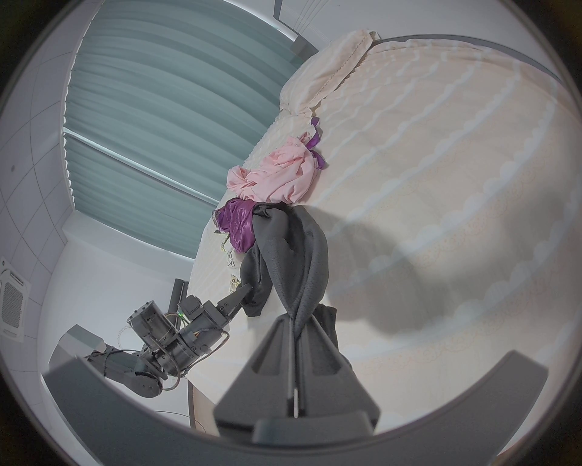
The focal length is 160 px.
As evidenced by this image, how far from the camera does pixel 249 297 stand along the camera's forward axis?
292mm

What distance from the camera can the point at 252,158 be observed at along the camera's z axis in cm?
92.7

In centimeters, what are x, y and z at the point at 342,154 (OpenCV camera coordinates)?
(9.8, -14.6, 26.7)

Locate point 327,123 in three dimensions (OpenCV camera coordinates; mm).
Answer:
(96, -281, 350)

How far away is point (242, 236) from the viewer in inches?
13.85

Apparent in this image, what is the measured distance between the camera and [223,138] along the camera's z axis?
128.6 cm

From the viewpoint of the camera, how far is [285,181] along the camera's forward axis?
0.310 metres

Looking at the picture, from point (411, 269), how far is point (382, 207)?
0.083 metres

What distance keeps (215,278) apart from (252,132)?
4.290 feet

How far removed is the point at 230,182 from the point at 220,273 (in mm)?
389

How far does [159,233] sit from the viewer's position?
209.1 centimetres

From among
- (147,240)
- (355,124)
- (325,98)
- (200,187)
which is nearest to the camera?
(355,124)

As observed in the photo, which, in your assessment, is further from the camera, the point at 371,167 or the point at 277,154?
the point at 277,154

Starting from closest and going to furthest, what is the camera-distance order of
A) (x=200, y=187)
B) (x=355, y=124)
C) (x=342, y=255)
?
(x=342, y=255) → (x=355, y=124) → (x=200, y=187)

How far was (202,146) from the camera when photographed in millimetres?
1298

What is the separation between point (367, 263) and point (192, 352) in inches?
11.49

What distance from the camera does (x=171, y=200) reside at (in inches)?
67.18

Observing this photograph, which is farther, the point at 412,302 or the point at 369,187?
the point at 369,187

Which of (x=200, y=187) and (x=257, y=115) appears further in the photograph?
(x=200, y=187)

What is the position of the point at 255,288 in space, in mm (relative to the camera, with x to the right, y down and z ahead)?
(-69, 111, 300)

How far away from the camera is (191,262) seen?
264.3 cm

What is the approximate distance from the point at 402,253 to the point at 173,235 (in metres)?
2.875

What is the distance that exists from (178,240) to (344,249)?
2859mm
